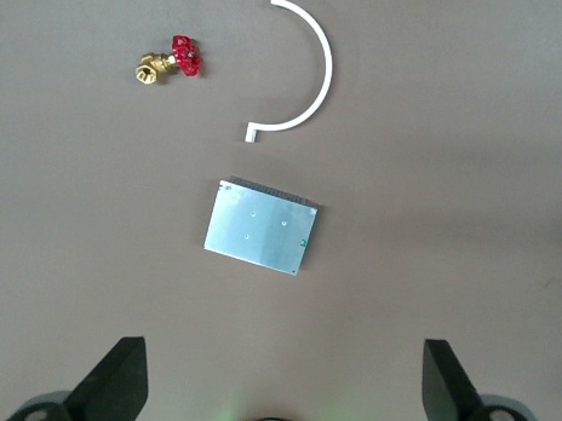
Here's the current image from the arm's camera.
(1) Guess how far the table at 280,375 is from the lens. Report lengths in centimeters.
Solution: The camera is 72.5 cm from the table at 280,375.
(2) Give me the depth of pixel 376,276. Report lengths in centimeters.
Solution: About 66.3 cm.
(3) Please tell me the depth of pixel 228,81 as seen from the camera. Report lengths in centimeters.
Solution: Approximately 60.8 cm.
